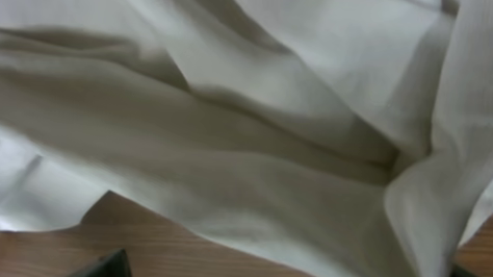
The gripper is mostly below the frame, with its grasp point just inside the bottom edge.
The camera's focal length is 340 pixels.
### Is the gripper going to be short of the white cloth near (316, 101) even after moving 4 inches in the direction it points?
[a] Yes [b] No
[b]

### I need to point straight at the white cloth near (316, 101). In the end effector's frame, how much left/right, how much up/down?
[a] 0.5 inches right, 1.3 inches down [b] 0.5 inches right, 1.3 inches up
[b]

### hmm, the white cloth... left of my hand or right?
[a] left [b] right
[b]

